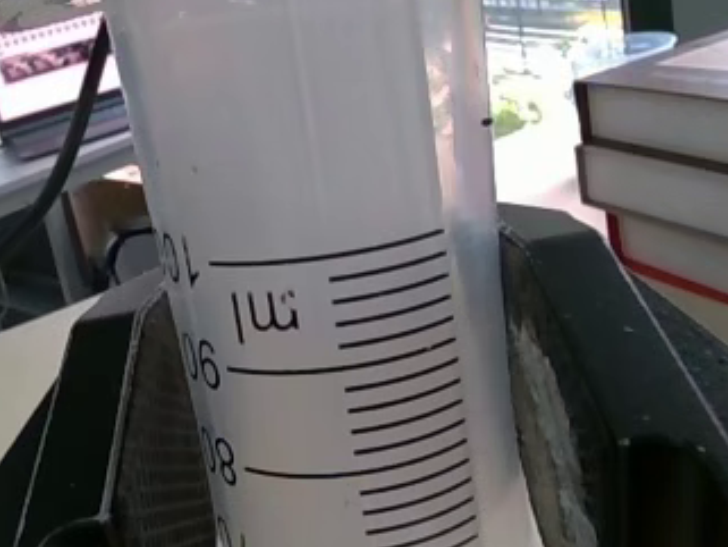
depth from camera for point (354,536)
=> 3.3 in
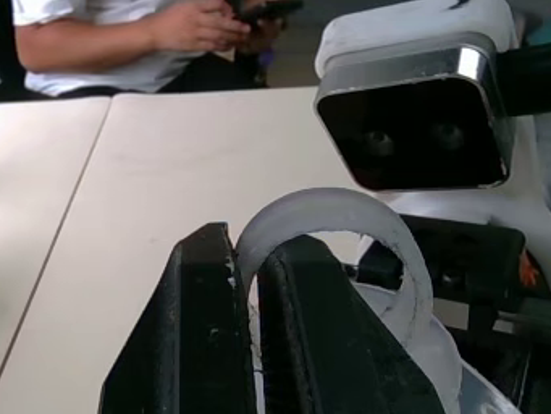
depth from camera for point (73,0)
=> 39.2 in
